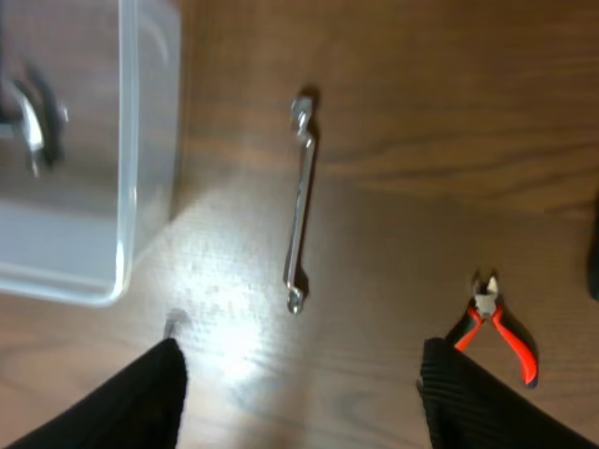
In this photo, the way the container near (x=11, y=232) must go, left or right, to reach the wrench near (x=302, y=104) is right.
In image terms, the vertical direction the container near (x=11, y=232) must move to reach the wrench near (x=302, y=104) is up.
